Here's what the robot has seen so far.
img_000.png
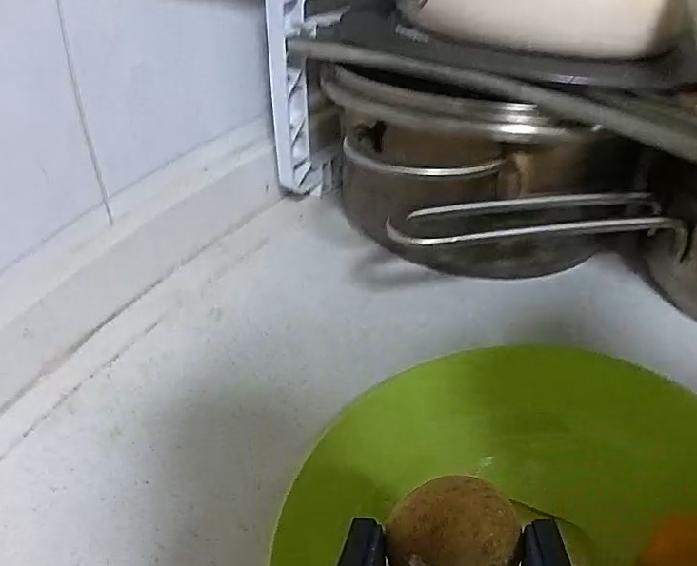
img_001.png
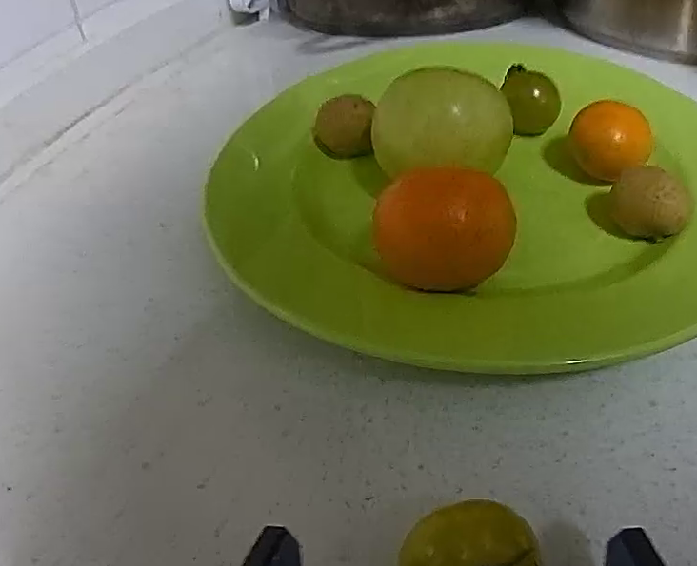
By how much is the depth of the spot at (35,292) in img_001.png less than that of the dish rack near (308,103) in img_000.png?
0.141 metres.
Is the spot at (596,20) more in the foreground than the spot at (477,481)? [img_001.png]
Nope.
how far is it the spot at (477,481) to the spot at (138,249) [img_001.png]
0.168 metres.
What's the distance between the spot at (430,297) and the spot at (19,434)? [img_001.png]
0.145 metres.
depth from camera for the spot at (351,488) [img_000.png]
0.222 metres.
